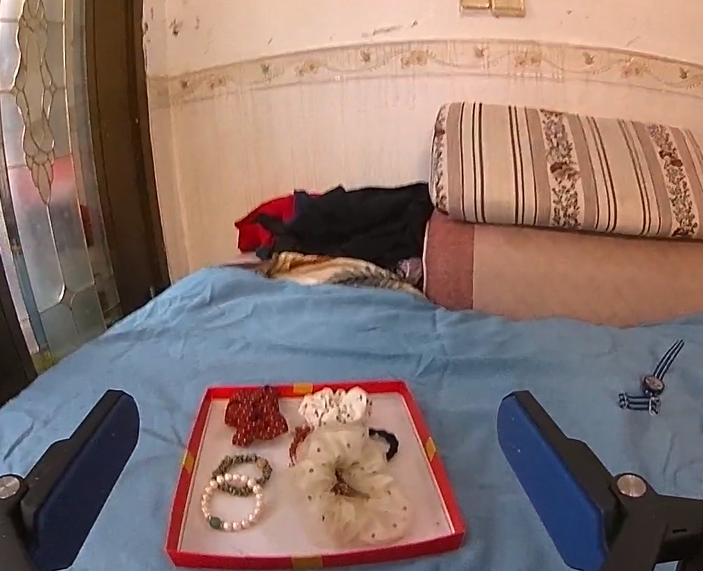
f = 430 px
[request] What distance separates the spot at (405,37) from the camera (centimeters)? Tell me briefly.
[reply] Somewhere near 97.9 centimetres.
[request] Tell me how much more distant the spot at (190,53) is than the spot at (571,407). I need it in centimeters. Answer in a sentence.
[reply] My estimate is 61.9 centimetres.
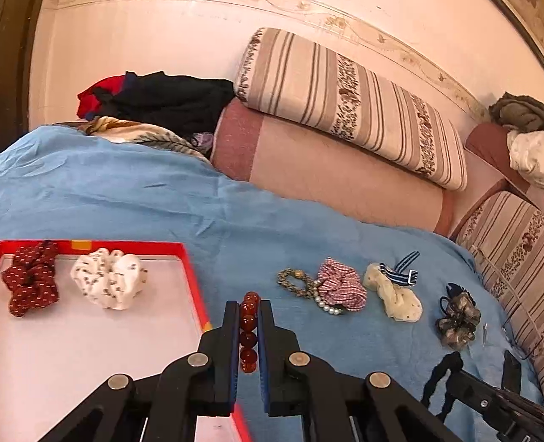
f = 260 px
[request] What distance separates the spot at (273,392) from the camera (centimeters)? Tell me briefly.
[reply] Somewhere near 6.5 centimetres.
